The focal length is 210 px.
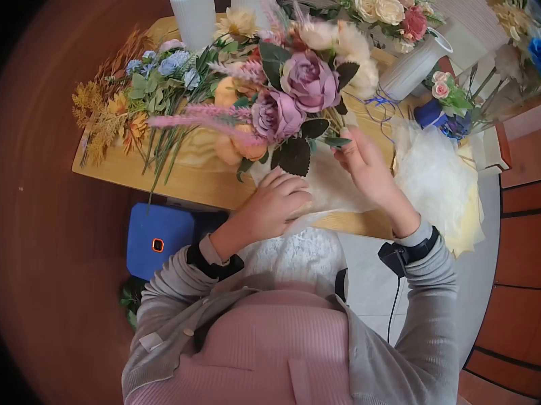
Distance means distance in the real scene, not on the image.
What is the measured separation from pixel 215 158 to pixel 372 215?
33.2 cm

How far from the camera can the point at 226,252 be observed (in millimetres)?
323

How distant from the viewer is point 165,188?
379mm

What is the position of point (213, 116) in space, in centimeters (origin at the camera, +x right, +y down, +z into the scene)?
(-5.0, -7.2, 16.0)

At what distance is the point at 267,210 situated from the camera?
32.0 cm

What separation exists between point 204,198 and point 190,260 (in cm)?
12.4

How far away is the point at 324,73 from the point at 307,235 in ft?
1.41

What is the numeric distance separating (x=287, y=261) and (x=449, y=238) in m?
0.44

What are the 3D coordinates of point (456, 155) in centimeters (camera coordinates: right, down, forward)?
(51.6, -13.6, 39.2)

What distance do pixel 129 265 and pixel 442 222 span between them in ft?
3.23

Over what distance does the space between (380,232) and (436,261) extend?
0.508ft

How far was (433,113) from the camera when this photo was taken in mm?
378

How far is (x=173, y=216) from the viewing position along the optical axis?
0.66 meters

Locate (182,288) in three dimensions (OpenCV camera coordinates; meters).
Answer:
(-0.152, 0.144, 0.308)

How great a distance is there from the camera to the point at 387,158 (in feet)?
1.33

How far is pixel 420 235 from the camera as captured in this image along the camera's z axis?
0.810 ft

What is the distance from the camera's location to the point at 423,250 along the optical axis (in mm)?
246

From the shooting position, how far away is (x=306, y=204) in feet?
1.26
